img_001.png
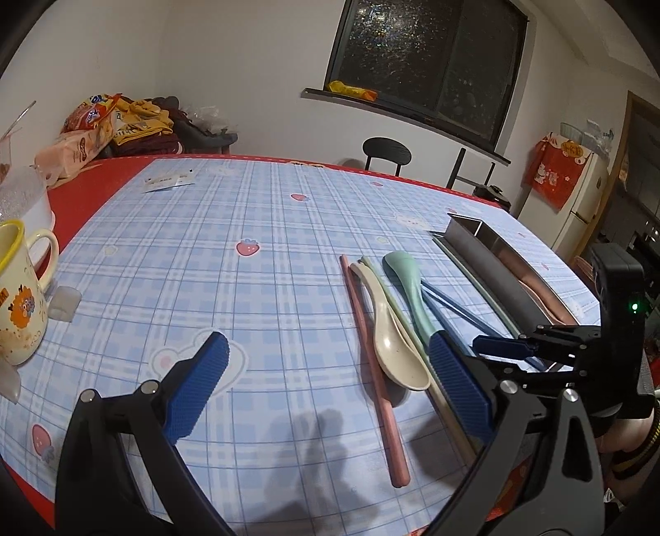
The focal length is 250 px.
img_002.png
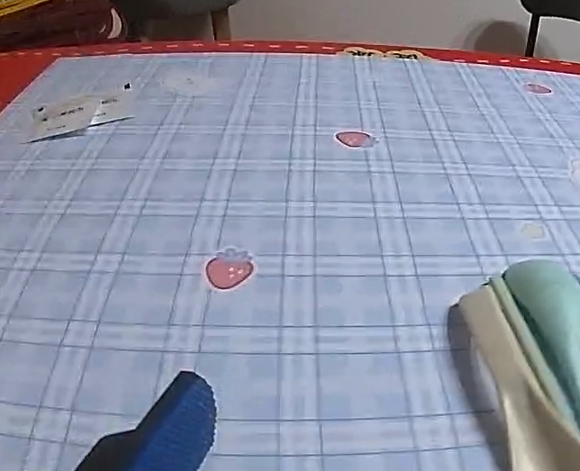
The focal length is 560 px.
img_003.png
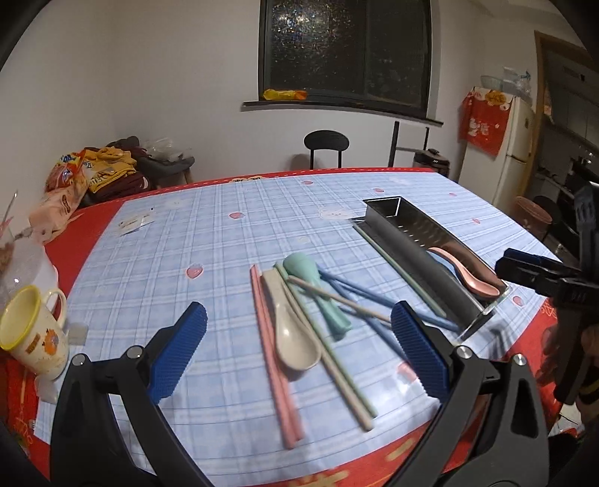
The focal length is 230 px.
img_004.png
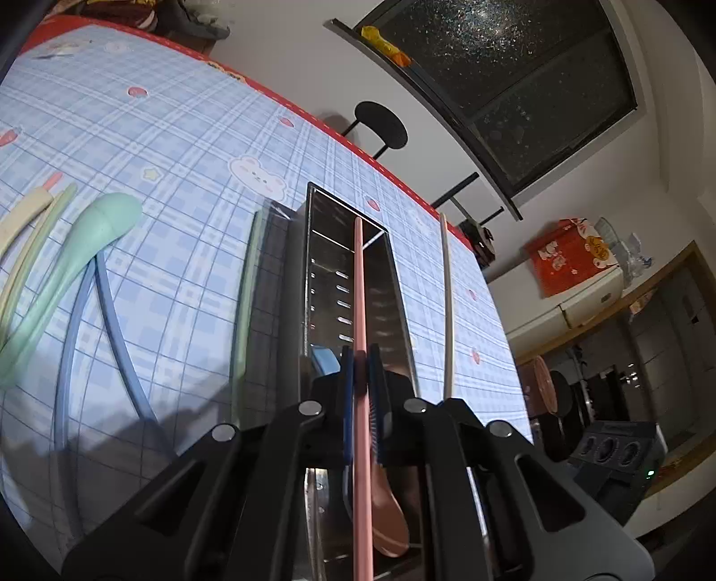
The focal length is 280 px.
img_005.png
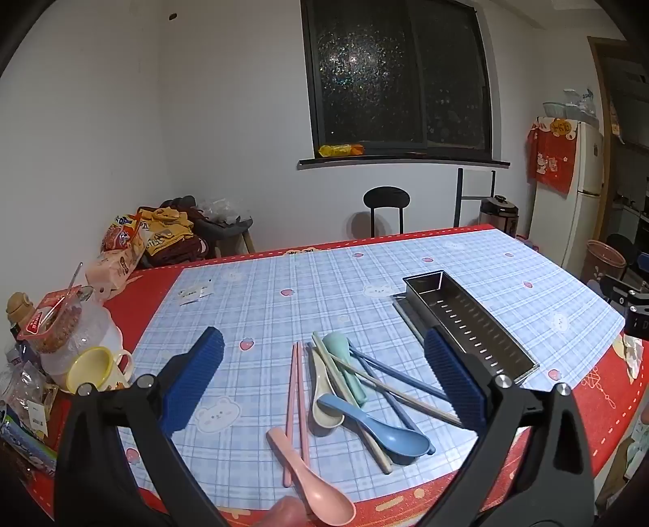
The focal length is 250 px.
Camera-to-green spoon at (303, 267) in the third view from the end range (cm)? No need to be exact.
29
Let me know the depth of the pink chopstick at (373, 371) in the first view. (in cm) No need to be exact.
17
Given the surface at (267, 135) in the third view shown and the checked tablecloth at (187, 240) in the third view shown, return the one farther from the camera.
surface at (267, 135) in the third view shown
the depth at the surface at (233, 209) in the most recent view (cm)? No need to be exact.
111
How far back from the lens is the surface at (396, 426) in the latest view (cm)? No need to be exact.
23
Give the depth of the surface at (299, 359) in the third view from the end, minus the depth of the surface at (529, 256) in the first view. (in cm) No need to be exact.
-26
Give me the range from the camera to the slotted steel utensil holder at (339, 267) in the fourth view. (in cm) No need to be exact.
26
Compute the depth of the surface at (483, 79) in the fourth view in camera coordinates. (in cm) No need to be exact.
98
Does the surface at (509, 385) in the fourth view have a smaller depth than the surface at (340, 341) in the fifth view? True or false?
false
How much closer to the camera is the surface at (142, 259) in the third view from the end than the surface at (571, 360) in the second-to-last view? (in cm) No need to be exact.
220
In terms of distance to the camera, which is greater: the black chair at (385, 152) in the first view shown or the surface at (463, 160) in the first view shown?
surface at (463, 160) in the first view shown
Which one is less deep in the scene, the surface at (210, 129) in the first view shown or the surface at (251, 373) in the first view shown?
surface at (251, 373) in the first view shown
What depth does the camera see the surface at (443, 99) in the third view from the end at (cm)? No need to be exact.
137
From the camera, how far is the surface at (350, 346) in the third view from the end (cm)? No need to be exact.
21
